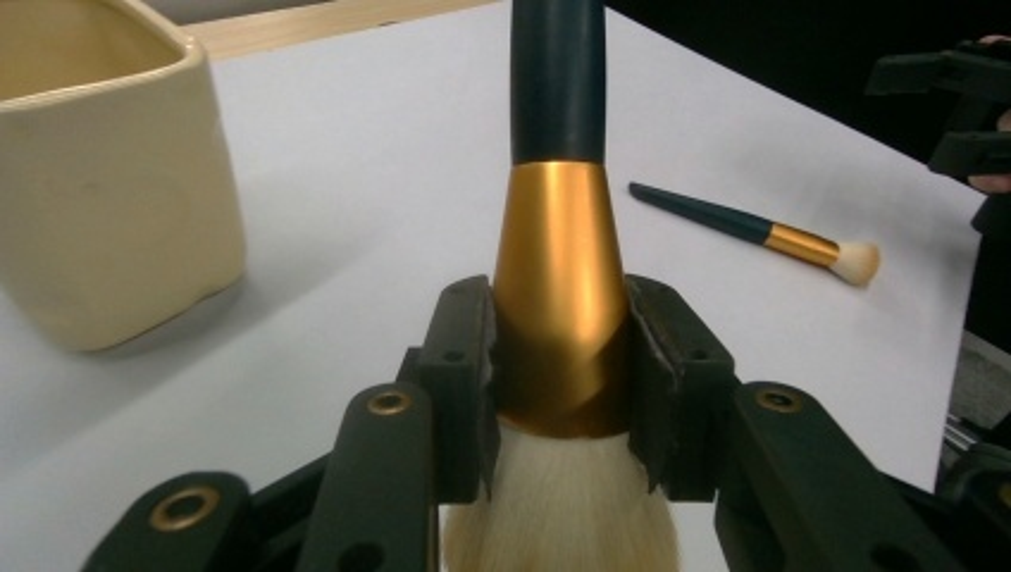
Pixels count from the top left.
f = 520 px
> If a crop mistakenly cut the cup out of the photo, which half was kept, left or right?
right
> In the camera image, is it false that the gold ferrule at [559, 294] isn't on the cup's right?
yes
